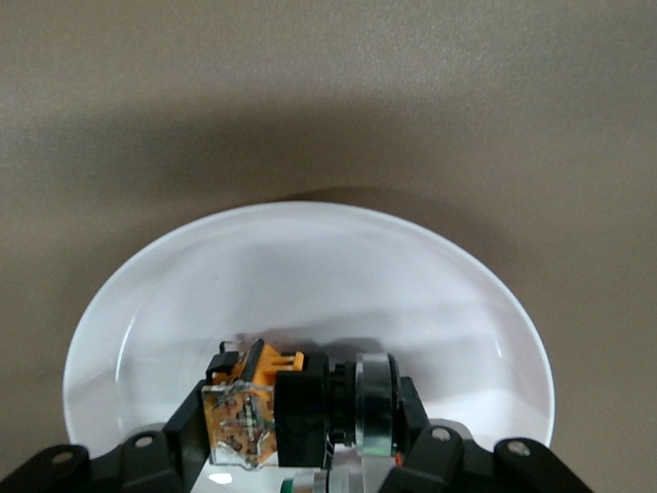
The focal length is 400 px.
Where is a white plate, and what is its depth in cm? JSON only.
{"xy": [343, 279], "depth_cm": 14.5}
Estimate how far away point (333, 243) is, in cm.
14.0
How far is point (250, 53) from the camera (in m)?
0.125
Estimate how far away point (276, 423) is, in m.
0.129
